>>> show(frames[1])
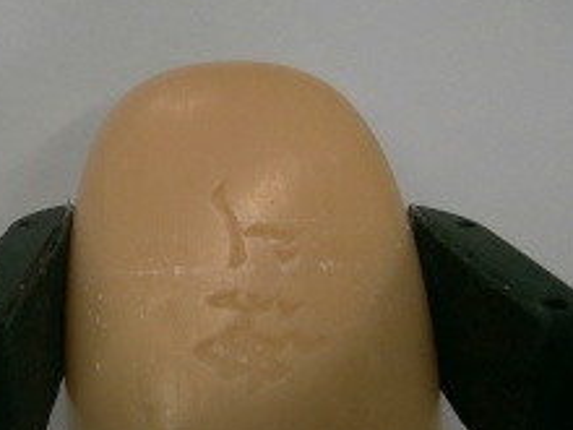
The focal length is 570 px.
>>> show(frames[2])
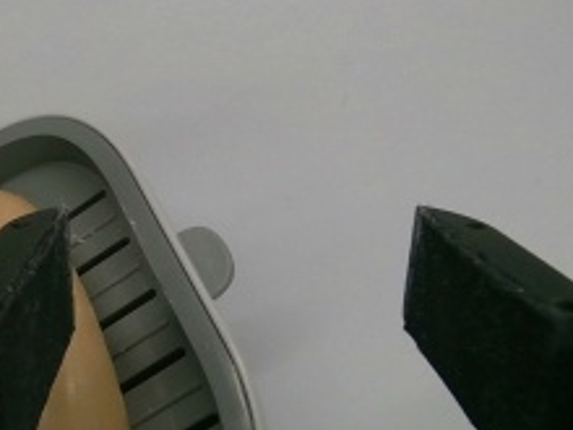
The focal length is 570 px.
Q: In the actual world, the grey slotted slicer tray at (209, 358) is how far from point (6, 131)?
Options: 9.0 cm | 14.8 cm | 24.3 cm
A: 9.0 cm
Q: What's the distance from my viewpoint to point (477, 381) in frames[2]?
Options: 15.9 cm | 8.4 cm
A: 8.4 cm
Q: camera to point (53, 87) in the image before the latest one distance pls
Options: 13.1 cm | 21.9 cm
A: 13.1 cm
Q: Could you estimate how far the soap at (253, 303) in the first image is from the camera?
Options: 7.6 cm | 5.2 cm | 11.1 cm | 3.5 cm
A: 7.6 cm
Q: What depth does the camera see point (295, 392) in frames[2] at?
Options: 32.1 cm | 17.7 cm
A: 17.7 cm
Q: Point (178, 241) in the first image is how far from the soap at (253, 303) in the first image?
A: 1.4 cm.
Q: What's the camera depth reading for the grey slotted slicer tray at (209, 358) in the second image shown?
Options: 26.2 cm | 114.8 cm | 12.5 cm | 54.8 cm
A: 12.5 cm
